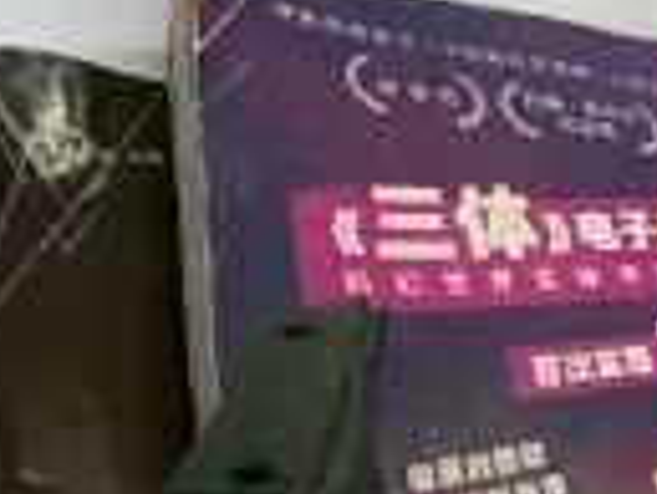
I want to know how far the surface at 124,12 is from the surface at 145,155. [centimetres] roughly 4.3cm
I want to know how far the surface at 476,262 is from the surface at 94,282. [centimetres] roughly 6.6cm
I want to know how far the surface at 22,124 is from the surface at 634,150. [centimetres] roughly 12.1cm
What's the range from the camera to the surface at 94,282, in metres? roughly 0.193m
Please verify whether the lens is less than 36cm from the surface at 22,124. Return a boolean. true
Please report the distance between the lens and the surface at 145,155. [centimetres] roughly 21.3cm
